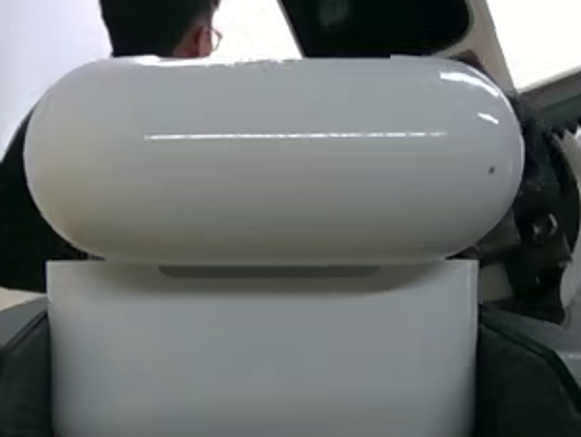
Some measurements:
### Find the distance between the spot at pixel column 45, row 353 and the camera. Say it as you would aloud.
nine centimetres

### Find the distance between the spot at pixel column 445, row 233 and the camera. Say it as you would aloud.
eight centimetres

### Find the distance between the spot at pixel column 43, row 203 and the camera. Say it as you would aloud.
eight centimetres

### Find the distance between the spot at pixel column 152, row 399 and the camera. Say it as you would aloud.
eight centimetres

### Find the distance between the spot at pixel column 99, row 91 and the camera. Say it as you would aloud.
eight centimetres

